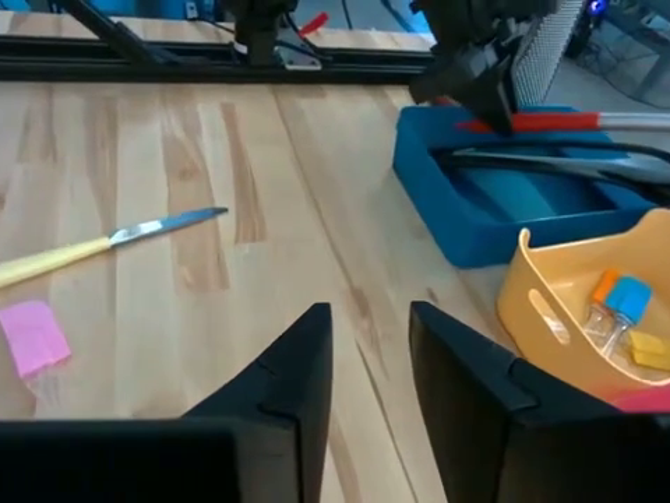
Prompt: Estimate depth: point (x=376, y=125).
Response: The z-distance from the camera to point (x=376, y=125) is 58 centimetres.

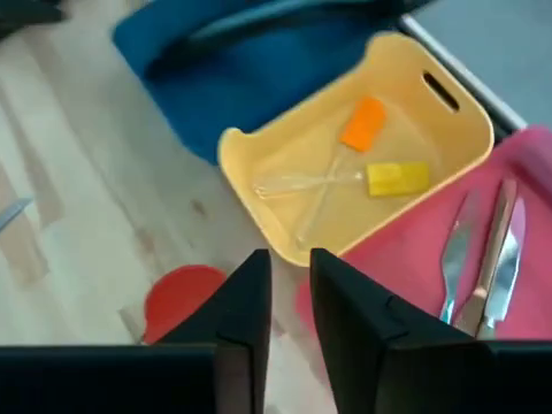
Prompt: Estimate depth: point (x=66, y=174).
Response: The z-distance from the camera to point (x=66, y=174) is 42 centimetres.

